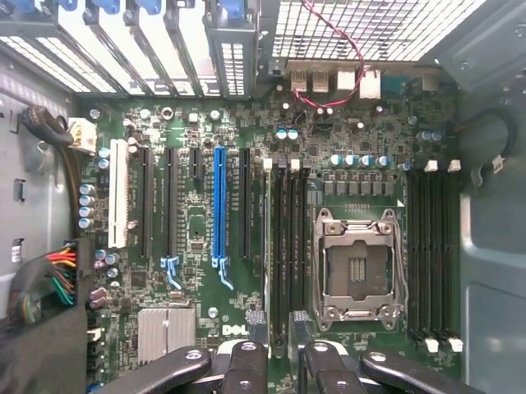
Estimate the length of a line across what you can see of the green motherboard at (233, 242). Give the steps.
Actual size: about 29.6 cm
Edge pixels: (105, 250), (453, 231)
Apparent size = sqrt((453 - 105)^2 + (250 - 231)^2) = 349 px
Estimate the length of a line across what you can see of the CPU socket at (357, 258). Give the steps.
Actual size: about 8.4 cm
Edge pixels: (357, 220), (357, 320)
Apparent size = 320 - 220 = 100 px
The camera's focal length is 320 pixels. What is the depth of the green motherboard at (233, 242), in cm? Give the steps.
Depth = focal length * actual size / apparent size = 320 * 29.6 / 349 = 27.1 cm
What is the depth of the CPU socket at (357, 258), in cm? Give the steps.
Depth = focal length * actual size / apparent size = 320 * 8.4 / 100 = 26.9 cm
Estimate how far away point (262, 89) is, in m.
0.277
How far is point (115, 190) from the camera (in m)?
0.256
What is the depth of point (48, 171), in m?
0.234
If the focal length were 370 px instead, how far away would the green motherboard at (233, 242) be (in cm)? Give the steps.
Depth = focal length * actual size / apparent size = 370 * 29.6 / 349 = 31.4 cm
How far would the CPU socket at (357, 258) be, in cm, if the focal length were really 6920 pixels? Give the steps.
Depth = focal length * actual size / apparent size = 6920 * 8.4 / 100 = 581.3 cm
